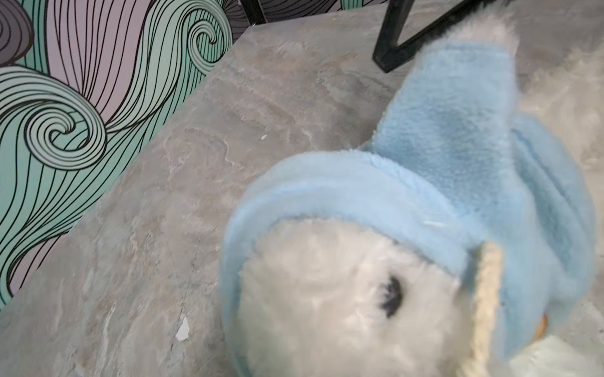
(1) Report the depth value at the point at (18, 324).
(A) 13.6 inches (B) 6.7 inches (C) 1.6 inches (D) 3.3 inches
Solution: (A) 13.6 inches
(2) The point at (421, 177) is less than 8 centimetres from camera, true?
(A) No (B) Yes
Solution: (A) No
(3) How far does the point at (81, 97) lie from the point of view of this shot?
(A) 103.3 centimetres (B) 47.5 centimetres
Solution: (B) 47.5 centimetres
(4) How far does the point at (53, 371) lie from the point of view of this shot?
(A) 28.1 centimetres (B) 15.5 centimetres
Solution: (A) 28.1 centimetres
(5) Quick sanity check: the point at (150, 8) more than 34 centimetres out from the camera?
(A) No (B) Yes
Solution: (B) Yes
